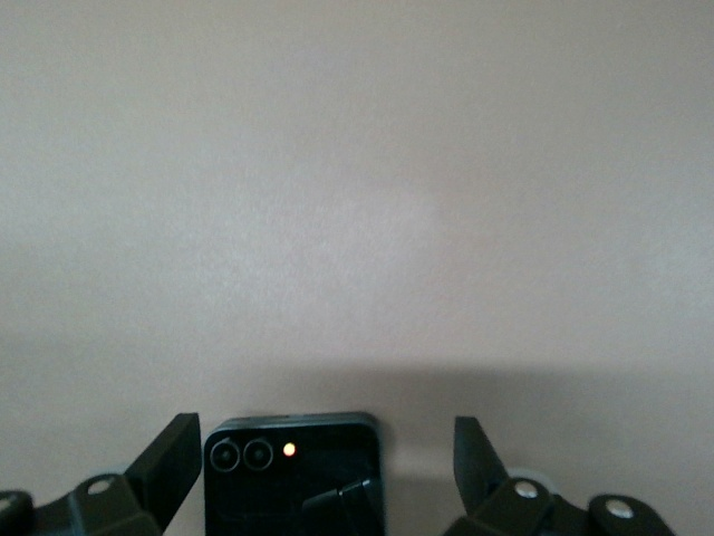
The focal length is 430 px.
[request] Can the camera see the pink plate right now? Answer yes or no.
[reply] no
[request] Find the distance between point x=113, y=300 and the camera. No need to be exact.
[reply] 0.20 meters
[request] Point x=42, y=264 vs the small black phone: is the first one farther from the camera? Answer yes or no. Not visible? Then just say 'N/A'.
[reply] yes
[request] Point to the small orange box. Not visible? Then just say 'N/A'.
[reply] N/A
